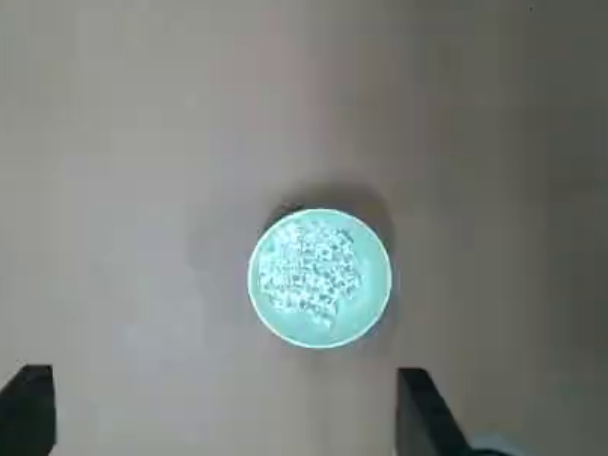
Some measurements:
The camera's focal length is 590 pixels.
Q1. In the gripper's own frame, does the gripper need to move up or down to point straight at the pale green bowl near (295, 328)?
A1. Down

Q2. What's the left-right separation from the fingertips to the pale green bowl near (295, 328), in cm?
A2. Right: 3.6 centimetres

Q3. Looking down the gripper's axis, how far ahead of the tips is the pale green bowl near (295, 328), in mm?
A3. 405 millimetres

